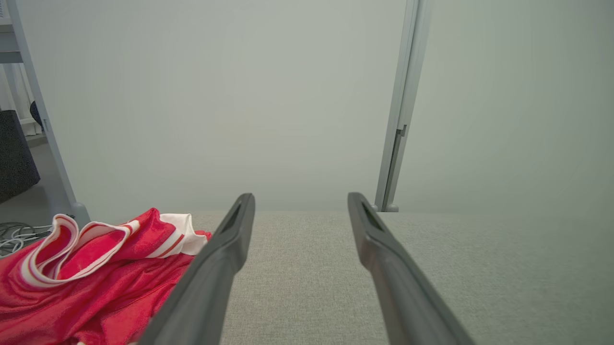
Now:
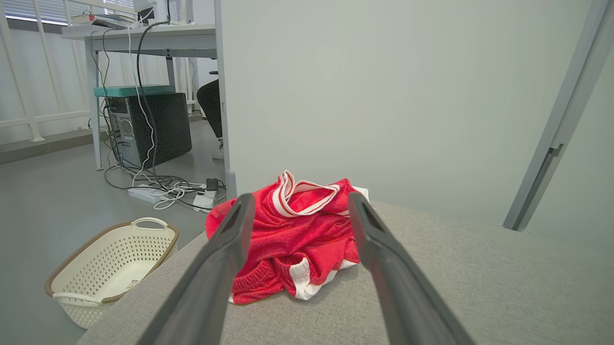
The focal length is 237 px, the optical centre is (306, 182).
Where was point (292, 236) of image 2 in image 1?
[58, 316]
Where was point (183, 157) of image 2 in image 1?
[27, 193]
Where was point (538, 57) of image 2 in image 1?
[373, 48]
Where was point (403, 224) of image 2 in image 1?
[263, 235]
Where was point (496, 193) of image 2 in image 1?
[364, 177]
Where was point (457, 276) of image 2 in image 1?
[307, 288]
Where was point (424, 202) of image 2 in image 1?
[306, 197]
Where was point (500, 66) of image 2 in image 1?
[343, 59]
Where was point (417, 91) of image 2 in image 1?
[274, 88]
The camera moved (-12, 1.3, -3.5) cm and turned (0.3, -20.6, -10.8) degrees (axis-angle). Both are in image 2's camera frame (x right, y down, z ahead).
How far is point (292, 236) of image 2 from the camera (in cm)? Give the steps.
Same point in image 1: (58, 316)
Lens distortion: too large to triangulate
Depth by eye ~ 26.4 cm
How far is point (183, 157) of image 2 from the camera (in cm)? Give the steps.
Same point in image 1: (27, 193)
Lens distortion: too large to triangulate
Depth by eye ~ 187.3 cm
